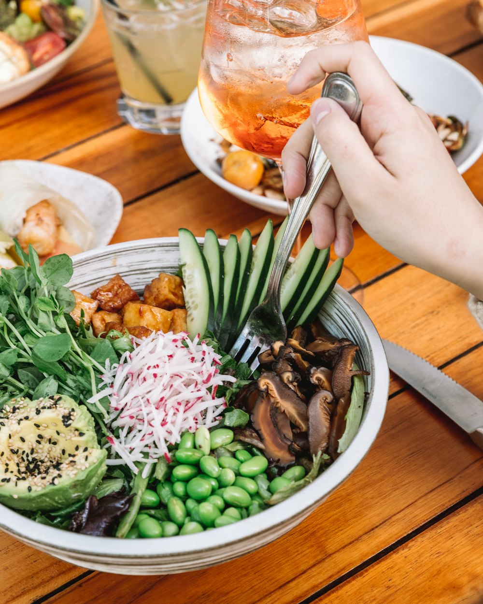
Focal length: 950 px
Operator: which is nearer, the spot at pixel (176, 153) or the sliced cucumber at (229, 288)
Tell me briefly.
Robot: The sliced cucumber at (229, 288), by the look of it.
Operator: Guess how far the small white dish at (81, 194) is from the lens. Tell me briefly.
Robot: 730 mm, roughly.
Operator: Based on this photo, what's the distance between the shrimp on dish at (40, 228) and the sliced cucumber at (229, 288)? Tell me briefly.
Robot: The distance is about 176 mm.
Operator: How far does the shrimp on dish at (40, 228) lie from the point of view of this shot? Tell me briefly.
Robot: Roughly 686 mm from the viewpoint.
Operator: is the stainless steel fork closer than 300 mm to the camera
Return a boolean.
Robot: false
